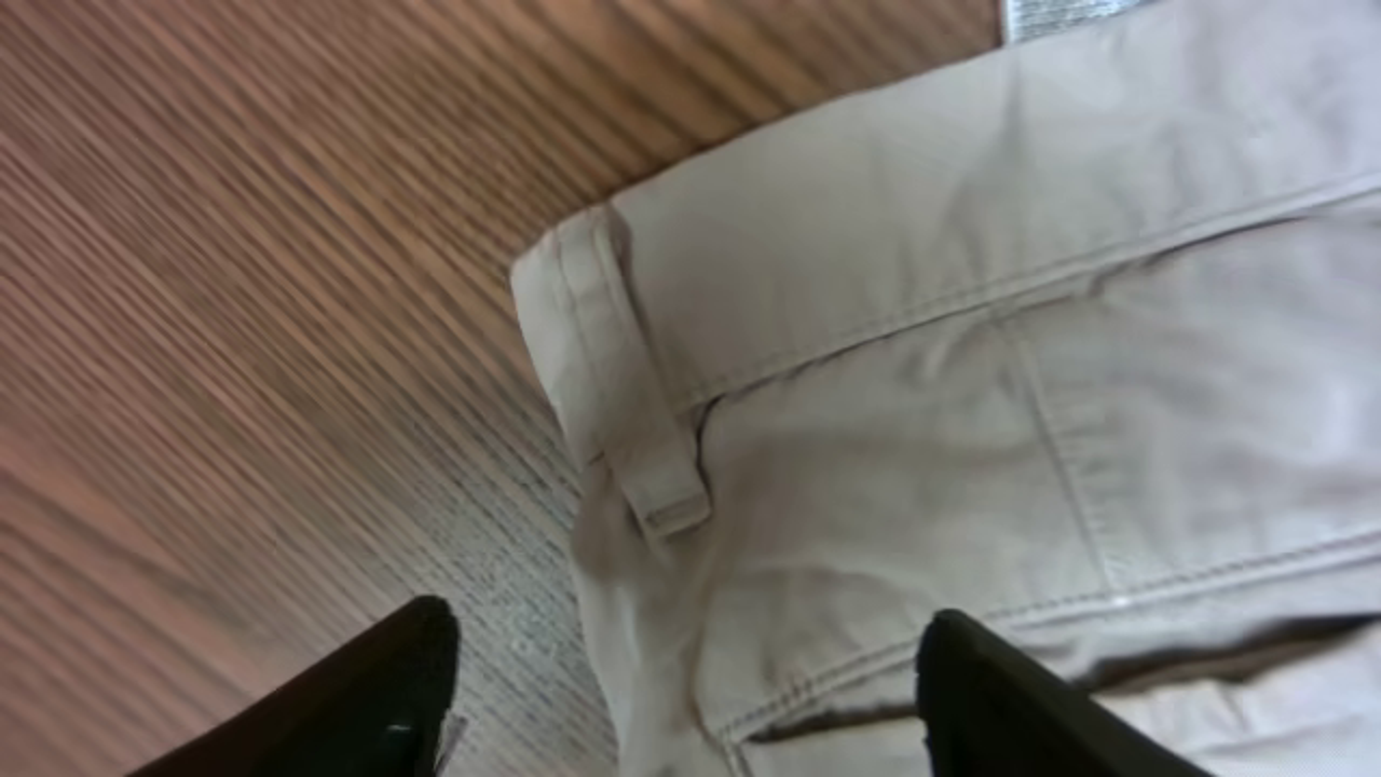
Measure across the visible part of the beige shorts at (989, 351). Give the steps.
Actual size ≈ 11.5 cm
Endpoints: (907, 82), (1090, 680)
Apparent size = √((1090 - 907)² + (680 - 82)²) = 625 px
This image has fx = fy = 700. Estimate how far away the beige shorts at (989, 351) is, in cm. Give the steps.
Distance = focal length · actual size / apparent size = 700 · 11.5 / 625 = 12.9 cm
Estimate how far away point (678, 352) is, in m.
0.134
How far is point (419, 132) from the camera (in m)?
0.134
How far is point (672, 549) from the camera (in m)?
0.137
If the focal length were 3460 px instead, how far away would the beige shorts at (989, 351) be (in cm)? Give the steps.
Distance = focal length · actual size / apparent size = 3460 · 11.5 / 625 = 63.7 cm
